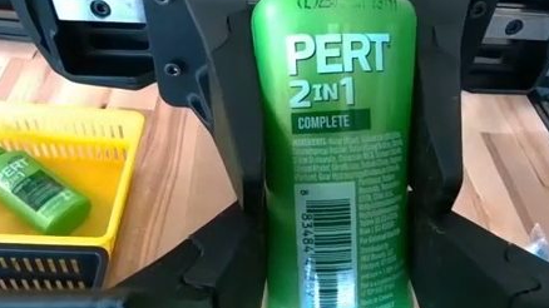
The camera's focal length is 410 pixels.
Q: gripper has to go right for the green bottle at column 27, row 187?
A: no
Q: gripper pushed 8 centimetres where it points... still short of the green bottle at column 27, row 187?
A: yes
